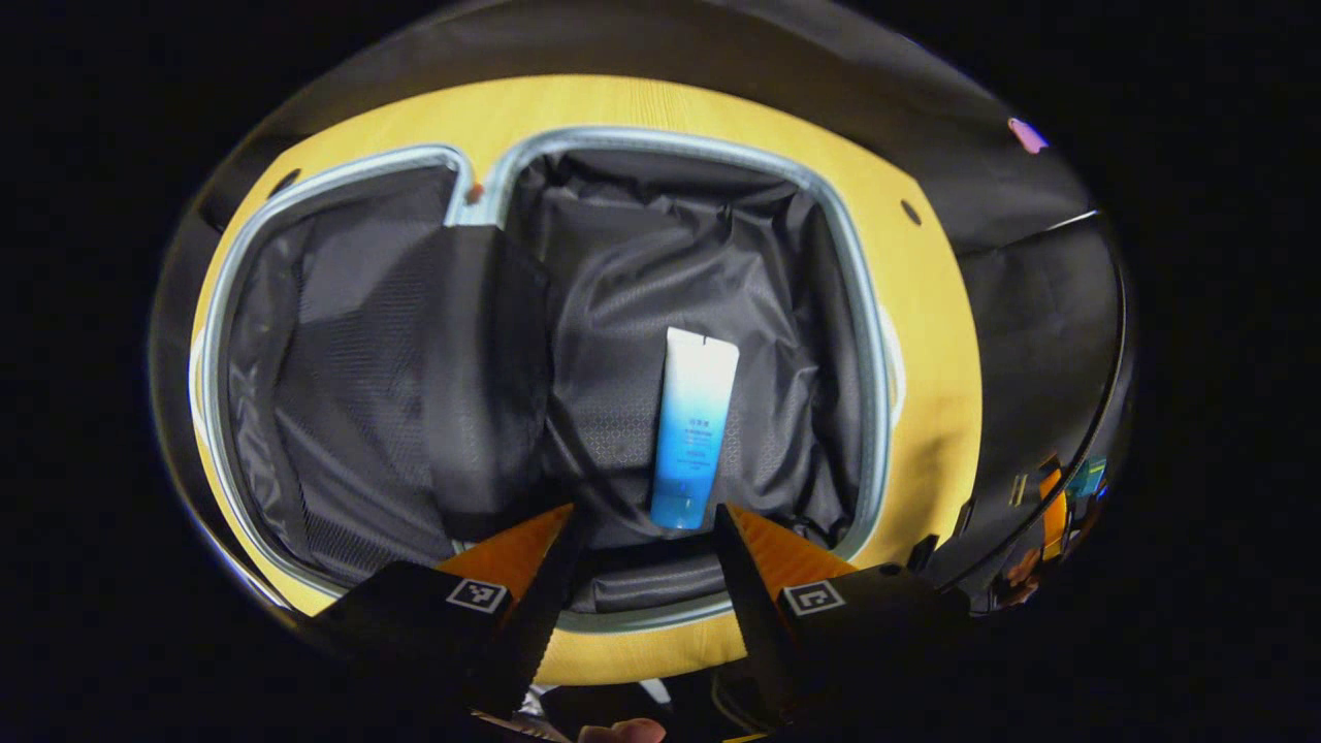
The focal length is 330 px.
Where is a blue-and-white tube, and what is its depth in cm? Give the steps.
Position in the image: (691, 428)
Edges: (658, 428), (723, 435)
Size in pixels = sqrt((723 - 658)**2 + (435 - 428)**2) = 65 px
Actual size ~ 3.8 cm
Depth = focal length * actual size / size in pixels = 330 * 3.8 / 65 = 19.3 cm
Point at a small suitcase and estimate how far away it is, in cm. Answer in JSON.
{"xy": [877, 341], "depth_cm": 15.8}
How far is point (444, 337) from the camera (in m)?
0.110
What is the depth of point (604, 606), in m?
0.131
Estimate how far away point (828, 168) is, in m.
0.298
